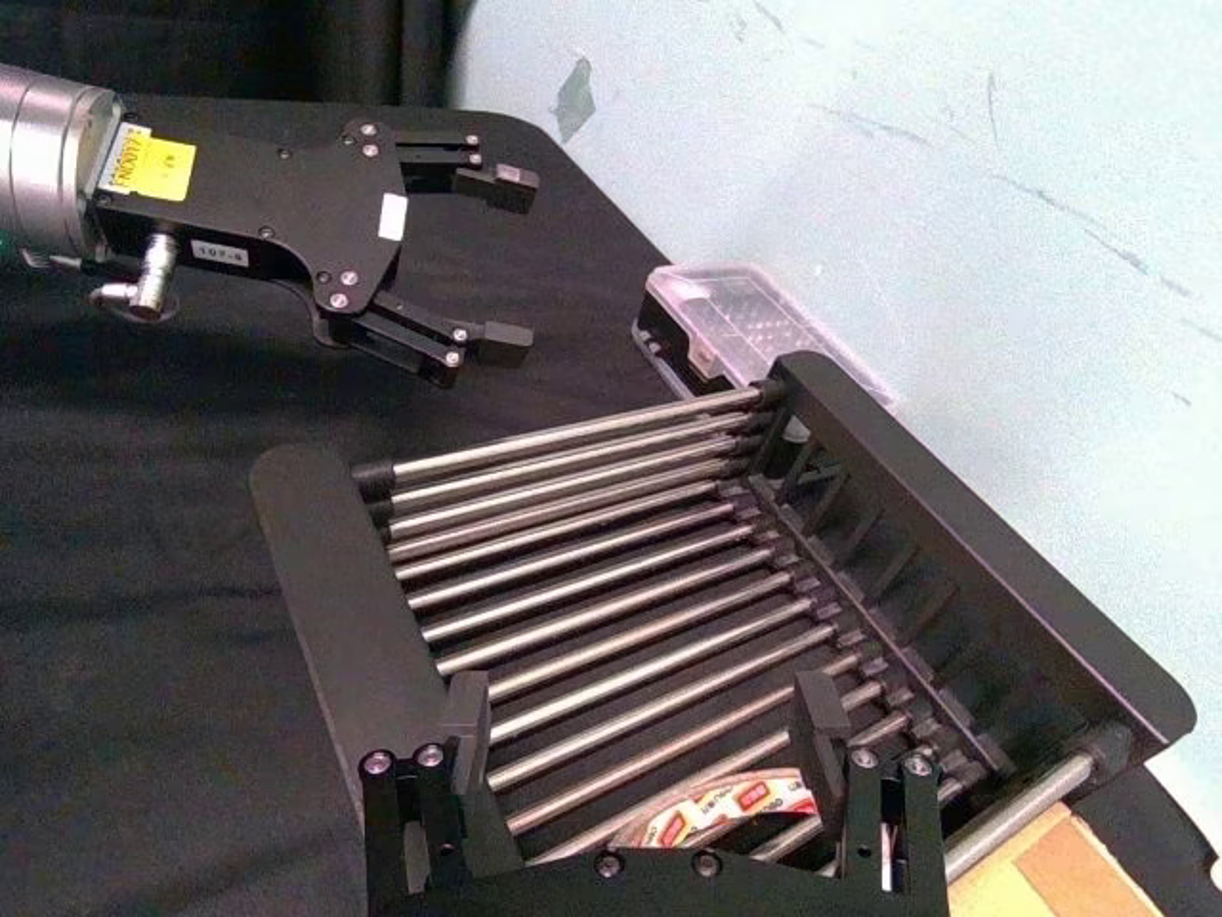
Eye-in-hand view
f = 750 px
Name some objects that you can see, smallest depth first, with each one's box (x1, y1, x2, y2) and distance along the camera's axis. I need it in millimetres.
black metal dish rack: [252, 353, 1195, 877]; 331 mm
clear plastic box: [645, 264, 894, 409]; 467 mm

